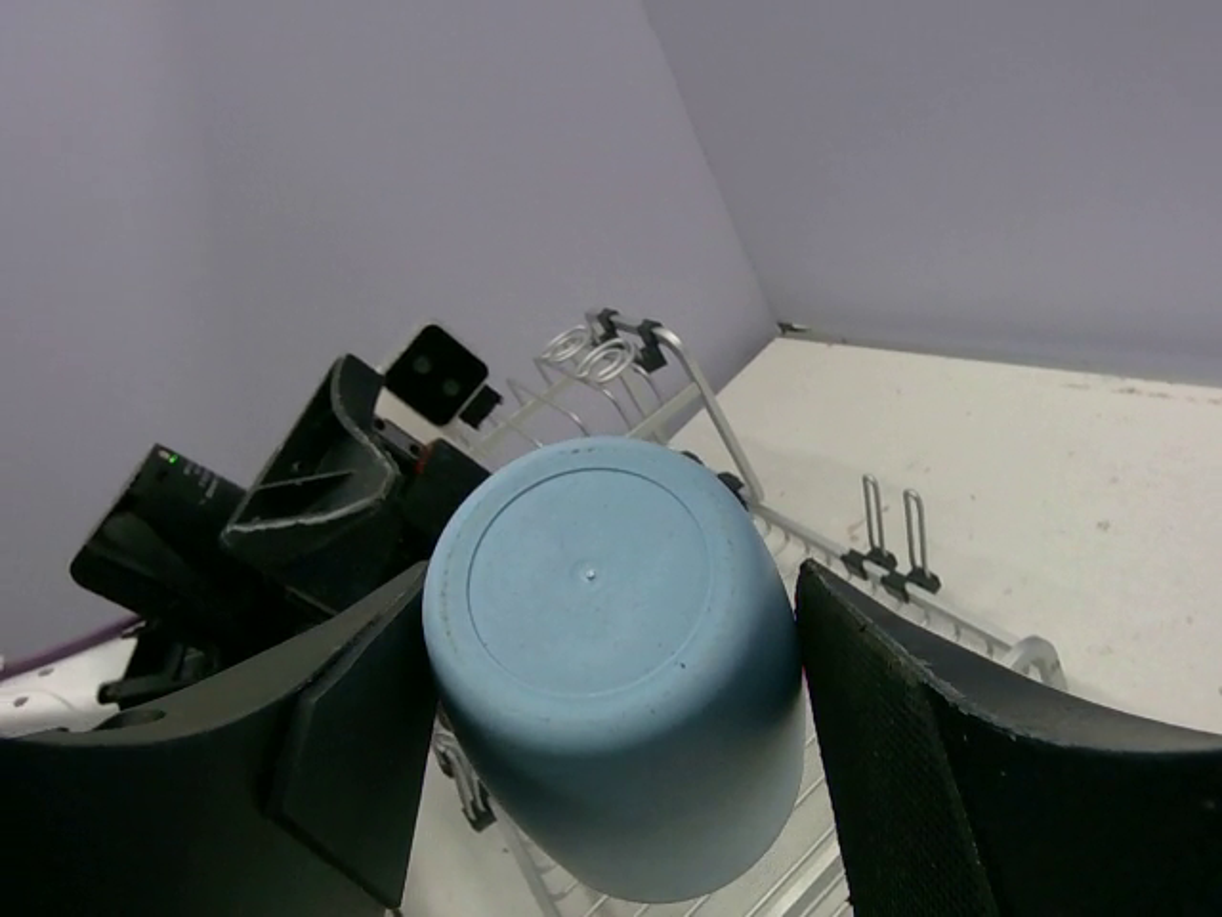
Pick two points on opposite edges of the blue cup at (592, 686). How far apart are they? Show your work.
Physical span ≈ 5.3 cm
Opposite edges: (466, 750), (783, 591)
Apparent span = √((783 - 466)² + (750 - 591)²) = 355 px
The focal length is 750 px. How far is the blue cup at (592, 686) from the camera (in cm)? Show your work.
Depth = focal length · physical span / apparent span = 750 · 5.3 / 355 = 11.2 cm
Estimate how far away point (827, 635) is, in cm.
11.9
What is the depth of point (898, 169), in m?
0.687
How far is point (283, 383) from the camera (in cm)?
69.2
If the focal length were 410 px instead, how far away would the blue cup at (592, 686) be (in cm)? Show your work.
Depth = focal length · physical span / apparent span = 410 · 5.3 / 355 = 6.1 cm
